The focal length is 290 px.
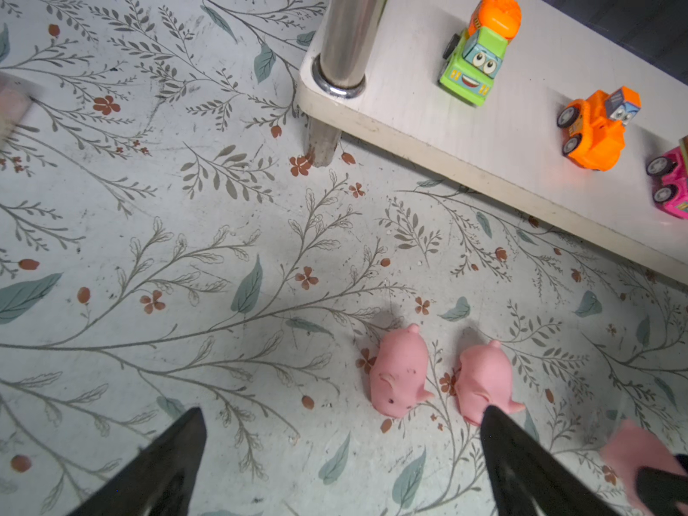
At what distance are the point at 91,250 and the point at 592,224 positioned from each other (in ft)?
0.978

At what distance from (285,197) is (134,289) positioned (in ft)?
0.338

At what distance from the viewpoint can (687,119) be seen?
0.257m

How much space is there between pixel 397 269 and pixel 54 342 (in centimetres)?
19.6

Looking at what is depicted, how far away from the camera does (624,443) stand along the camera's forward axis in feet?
0.538

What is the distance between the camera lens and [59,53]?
189mm

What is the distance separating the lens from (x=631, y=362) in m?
0.240

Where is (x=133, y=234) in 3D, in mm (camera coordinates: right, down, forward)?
(-123, -13, 169)

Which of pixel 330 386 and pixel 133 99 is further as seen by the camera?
pixel 133 99

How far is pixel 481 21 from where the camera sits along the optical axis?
0.522ft

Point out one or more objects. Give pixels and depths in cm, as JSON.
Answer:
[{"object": "floral worktop", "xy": [109, 312], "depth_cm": 15.4}]

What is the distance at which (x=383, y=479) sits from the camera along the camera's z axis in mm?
165

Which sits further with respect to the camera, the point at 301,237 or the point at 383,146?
the point at 301,237

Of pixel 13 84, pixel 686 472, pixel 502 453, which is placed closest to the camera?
pixel 502 453

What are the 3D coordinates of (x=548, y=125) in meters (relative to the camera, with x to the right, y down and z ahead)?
(0.140, -0.085, 0.199)

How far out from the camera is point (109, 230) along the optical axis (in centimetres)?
16.6

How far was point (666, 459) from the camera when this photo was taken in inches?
5.93

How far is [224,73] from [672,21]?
569 mm
